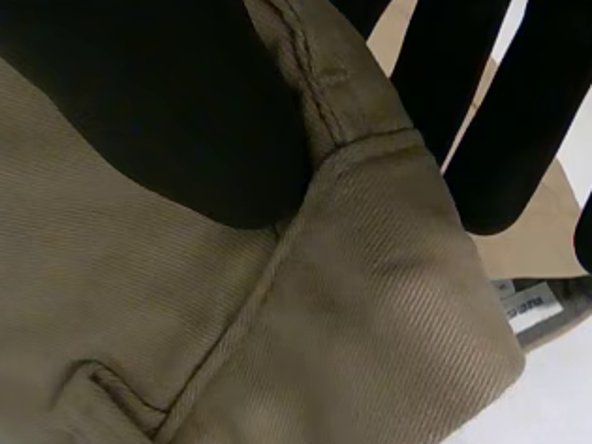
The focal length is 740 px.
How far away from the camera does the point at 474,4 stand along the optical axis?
132 millimetres

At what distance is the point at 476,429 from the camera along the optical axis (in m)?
0.28

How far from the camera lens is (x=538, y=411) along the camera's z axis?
11.94 inches

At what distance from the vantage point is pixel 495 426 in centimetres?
28.2
